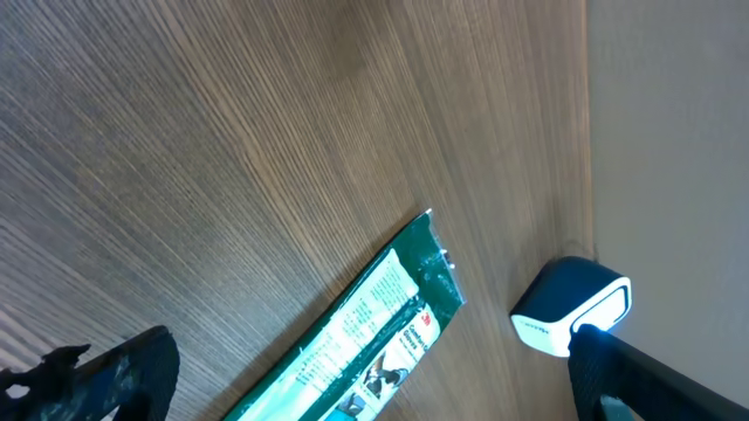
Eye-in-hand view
How far does the green packet at column 334, row 380 sit to either side of the jaws (cm)? Roughly is fine.
3 centimeters left
9.1 centimeters forward along the gripper axis — would that still leave it short of the green packet at column 334, row 380? (Y/N)
Y
Please tell me how far I should go up or down in the gripper's frame to center on the green packet at column 334, row 380. (in cm) Roughly is fine.
17 centimeters down
